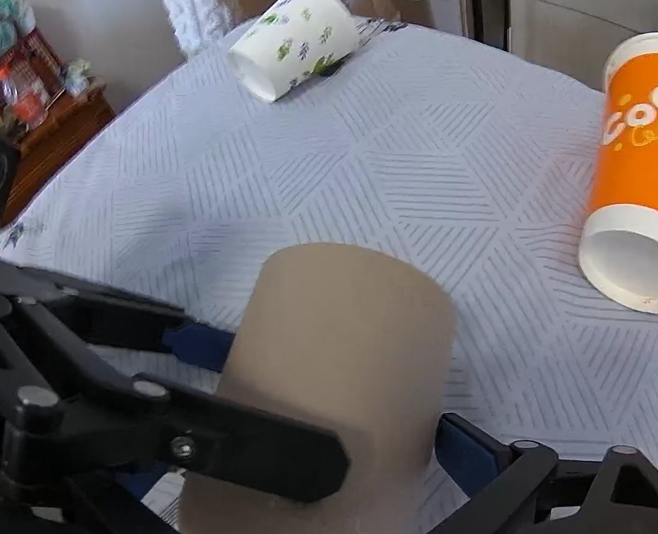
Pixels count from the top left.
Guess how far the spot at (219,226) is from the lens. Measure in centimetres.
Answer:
26.2 centimetres
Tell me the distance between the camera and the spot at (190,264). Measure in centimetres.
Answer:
24.9 centimetres
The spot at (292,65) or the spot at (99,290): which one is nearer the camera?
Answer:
The spot at (99,290)
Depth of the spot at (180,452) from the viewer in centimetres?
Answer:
8.0 centimetres
